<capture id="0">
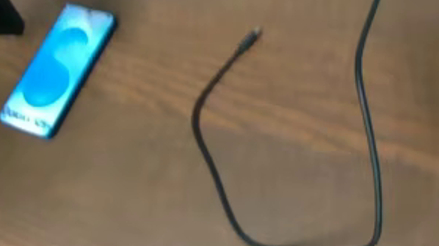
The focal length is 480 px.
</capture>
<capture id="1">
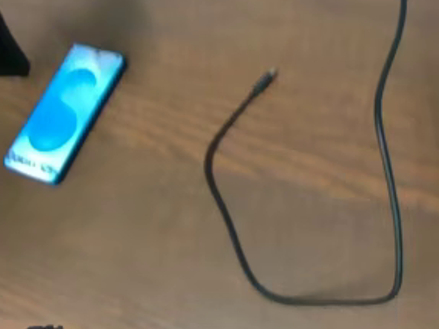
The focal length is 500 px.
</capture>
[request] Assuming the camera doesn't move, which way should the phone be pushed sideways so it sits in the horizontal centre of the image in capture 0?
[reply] right
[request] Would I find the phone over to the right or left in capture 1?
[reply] left
